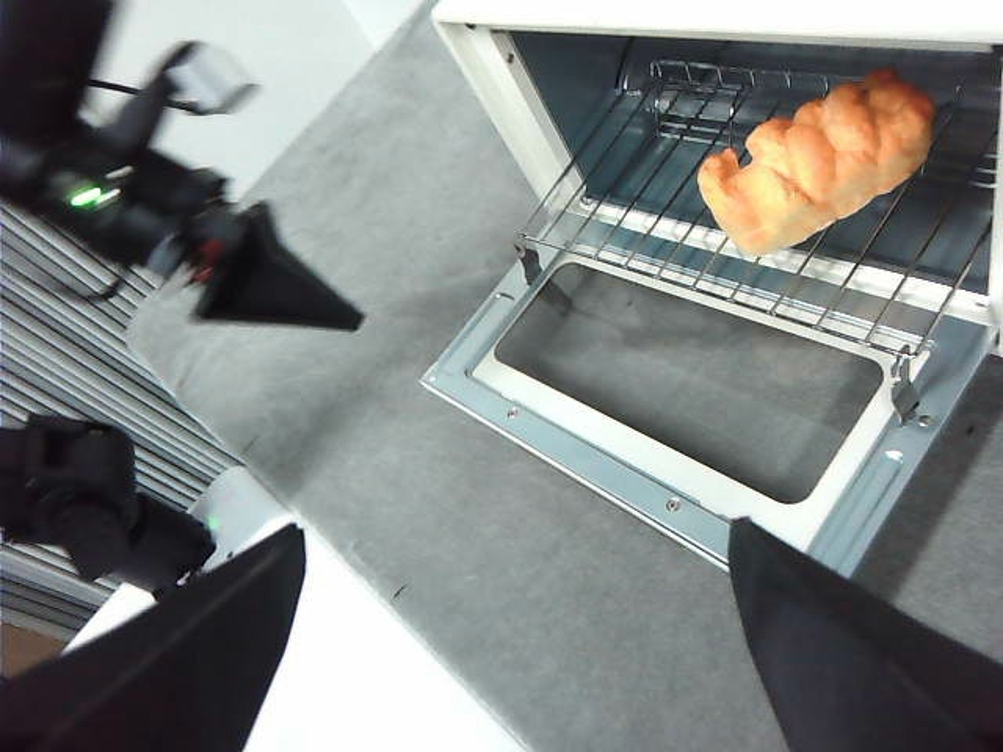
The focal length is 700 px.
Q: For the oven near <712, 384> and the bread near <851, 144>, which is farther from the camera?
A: The oven
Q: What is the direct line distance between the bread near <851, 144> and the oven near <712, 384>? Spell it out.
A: One hundred fifty-nine millimetres
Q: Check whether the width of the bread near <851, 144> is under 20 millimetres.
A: No
